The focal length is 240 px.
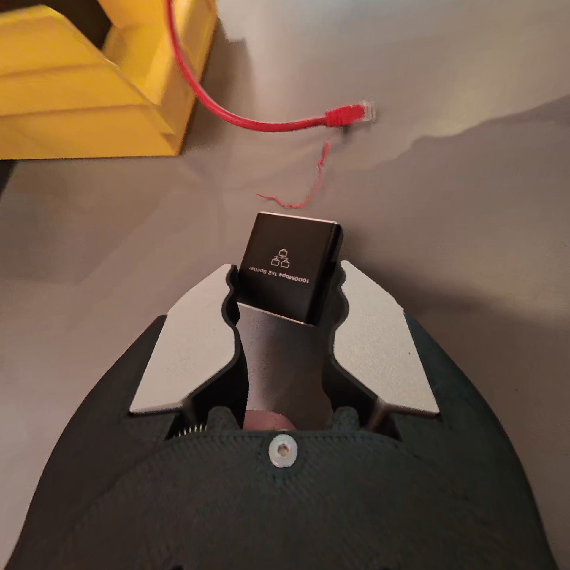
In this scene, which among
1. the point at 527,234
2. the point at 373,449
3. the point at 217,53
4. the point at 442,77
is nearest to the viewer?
the point at 373,449

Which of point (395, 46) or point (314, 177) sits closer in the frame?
point (314, 177)

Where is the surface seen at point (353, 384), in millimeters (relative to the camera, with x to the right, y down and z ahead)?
(19, 27, 65)

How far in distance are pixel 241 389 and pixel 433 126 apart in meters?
0.223

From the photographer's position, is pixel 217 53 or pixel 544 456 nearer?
pixel 544 456

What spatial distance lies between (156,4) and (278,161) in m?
0.247

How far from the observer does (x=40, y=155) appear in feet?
0.773

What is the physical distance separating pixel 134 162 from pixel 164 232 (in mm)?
86

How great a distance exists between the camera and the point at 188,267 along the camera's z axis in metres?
0.183

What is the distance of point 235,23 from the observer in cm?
25.2

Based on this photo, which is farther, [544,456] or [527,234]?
[527,234]

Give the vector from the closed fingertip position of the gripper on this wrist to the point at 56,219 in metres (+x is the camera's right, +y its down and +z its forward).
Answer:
(-0.210, -0.050, 0.077)

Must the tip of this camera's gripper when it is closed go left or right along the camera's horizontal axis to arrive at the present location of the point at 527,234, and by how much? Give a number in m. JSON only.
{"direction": "right", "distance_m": 0.150}

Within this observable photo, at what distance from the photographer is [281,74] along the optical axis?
22.0cm

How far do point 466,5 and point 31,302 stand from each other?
446 mm

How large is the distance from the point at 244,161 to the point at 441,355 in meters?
0.197

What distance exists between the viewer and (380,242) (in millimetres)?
163

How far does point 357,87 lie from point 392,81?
0.028 meters

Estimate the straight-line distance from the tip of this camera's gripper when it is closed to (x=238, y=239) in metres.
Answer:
0.058

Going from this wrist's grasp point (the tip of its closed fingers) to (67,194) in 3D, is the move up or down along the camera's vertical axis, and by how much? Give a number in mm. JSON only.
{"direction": "up", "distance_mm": 75}

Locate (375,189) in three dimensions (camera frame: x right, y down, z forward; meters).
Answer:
(0.066, -0.069, 0.174)

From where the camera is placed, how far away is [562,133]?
16.1 cm

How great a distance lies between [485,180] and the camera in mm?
162

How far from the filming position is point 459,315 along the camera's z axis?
14.3 centimetres

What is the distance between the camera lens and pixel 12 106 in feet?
0.576

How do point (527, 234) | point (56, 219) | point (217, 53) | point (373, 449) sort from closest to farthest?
point (373, 449) < point (527, 234) < point (56, 219) < point (217, 53)

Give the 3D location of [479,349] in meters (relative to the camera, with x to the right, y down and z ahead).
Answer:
(0.111, 0.037, 0.137)
